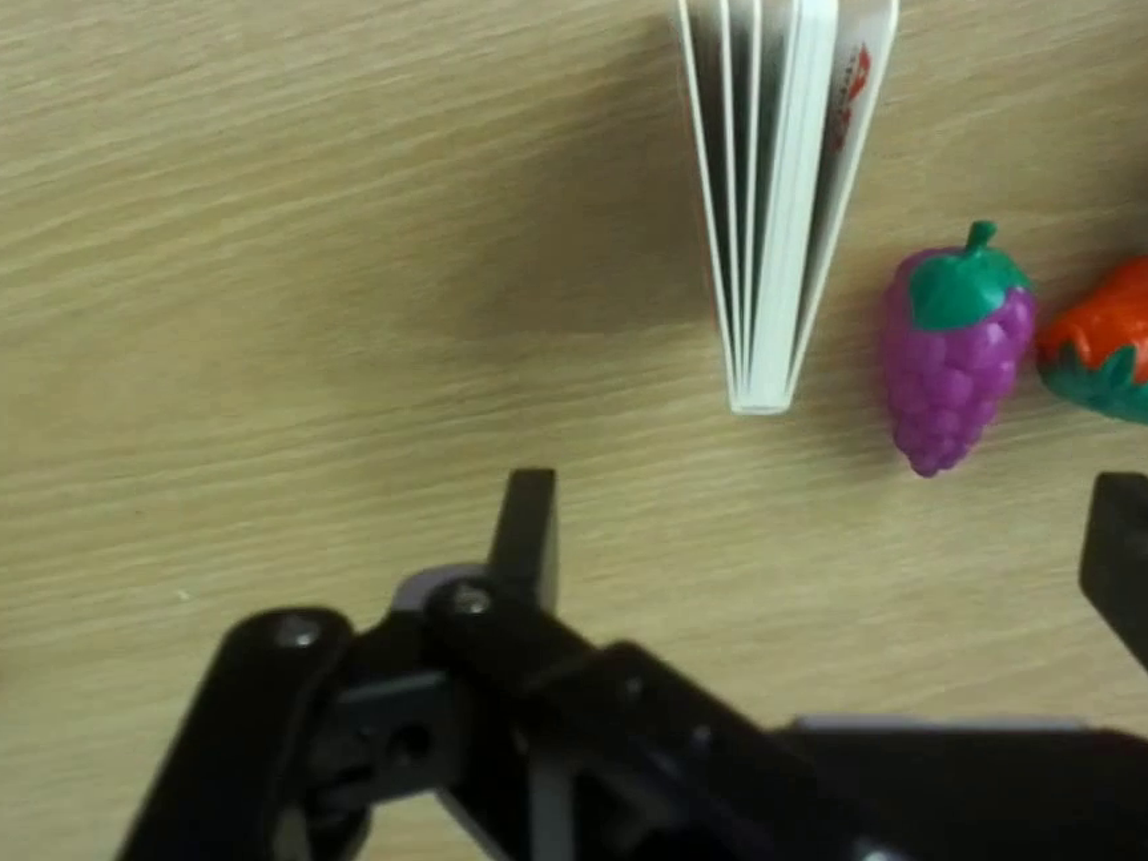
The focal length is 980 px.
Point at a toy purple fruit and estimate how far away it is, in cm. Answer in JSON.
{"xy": [957, 301], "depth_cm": 27.6}
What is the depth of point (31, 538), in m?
0.353
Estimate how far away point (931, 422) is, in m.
0.293
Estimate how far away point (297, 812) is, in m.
0.083
